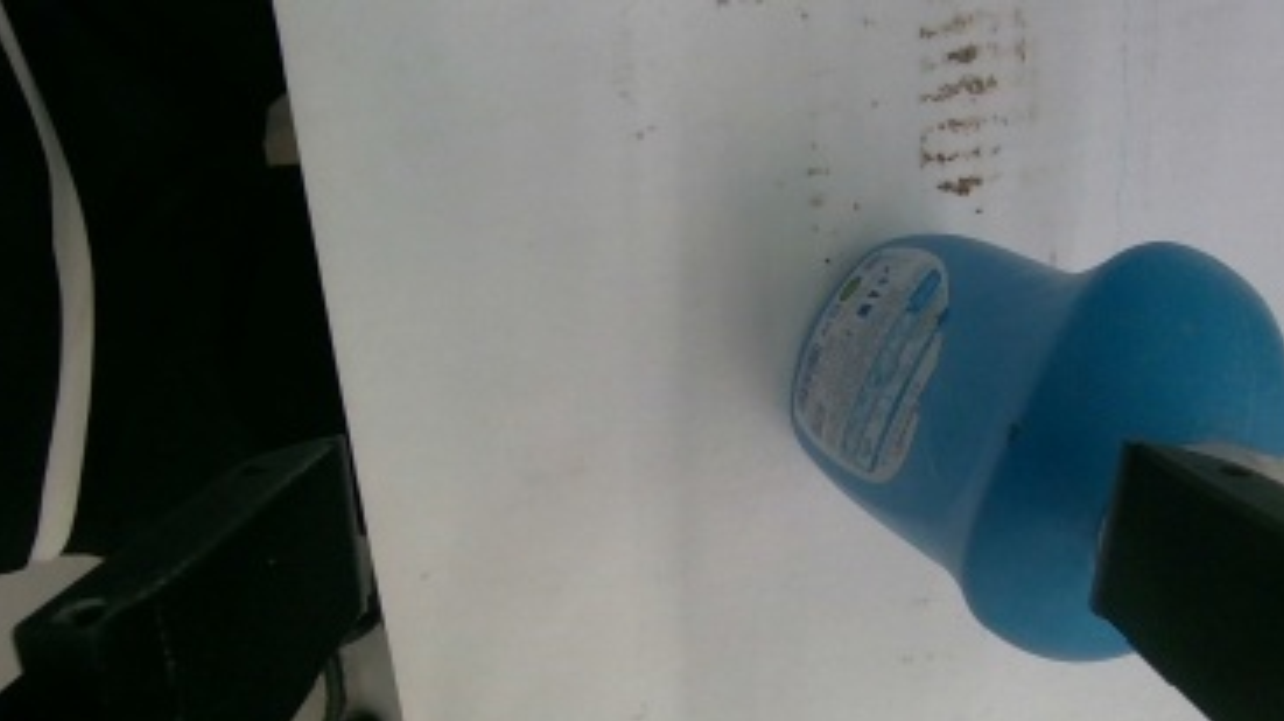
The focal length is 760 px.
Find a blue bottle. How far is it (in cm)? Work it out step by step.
Location: (991, 362)
Opposite edges: (917, 545), (1169, 245)
Size in pixels = √((1169 − 917)² + (545 − 245)²) = 392 px
Real size ≈ 7.8 cm
Depth = focal length × real size ÷ size in pixels = 760 × 7.8 ÷ 392 = 15.1 cm
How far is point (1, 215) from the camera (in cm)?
30.9
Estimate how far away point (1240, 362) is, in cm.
13.7
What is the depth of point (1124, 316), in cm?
13.8
